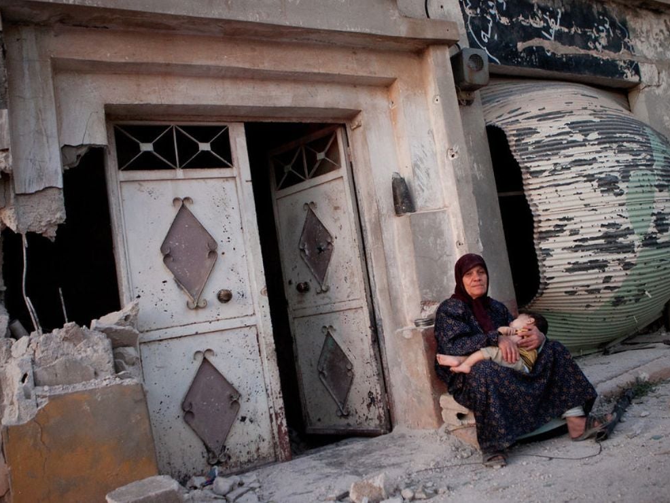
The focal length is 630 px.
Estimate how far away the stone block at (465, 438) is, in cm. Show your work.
Endpoints: (450, 435), (476, 435)
Actual span ≈ 16.3 cm
Apparent span = 476 − 450 = 26 px
Depth = focal length × actual span ÷ apparent span = 630 × 16.3 ÷ 26 = 395.0 cm
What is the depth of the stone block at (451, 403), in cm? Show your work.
Endpoints: (439, 405), (470, 411)
Actual span ≈ 20.3 cm
Apparent span = √((470 − 439)² + (411 − 405)²) = 32 px
Depth = focal length × actual span ÷ apparent span = 630 × 20.3 ÷ 32 = 399.7 cm
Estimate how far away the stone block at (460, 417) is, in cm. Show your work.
Endpoints: (441, 416), (475, 420)
Actual span ≈ 21.4 cm
Apparent span = √((475 − 441)² + (420 − 416)²) = 34 px
Depth = focal length × actual span ÷ apparent span = 630 × 21.4 ÷ 34 = 396.5 cm
